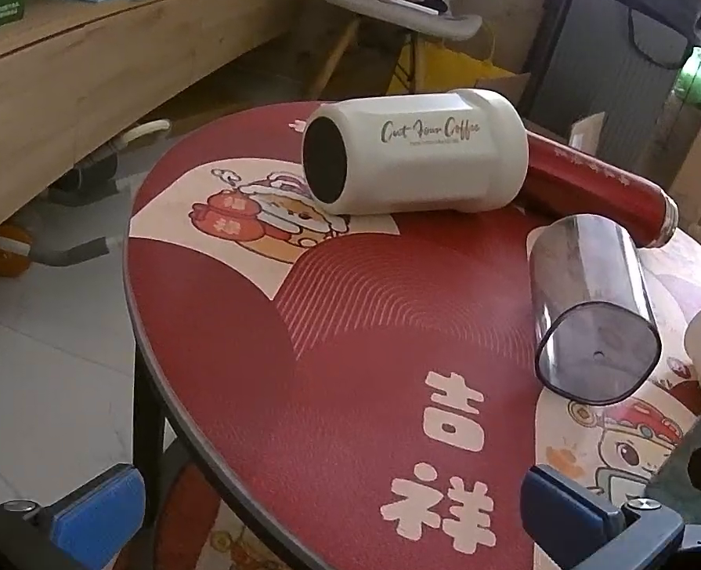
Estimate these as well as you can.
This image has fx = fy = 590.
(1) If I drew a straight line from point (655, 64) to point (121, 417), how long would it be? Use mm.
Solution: Estimated: 1712 mm.
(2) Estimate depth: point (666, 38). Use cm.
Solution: Maybe 148.2 cm.
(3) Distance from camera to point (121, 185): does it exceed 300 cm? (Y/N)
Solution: N
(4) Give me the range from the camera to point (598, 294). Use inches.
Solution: Close to 10.3 in.
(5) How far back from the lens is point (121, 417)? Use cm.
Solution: Roughly 72.5 cm.
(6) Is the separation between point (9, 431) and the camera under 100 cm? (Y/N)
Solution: Y
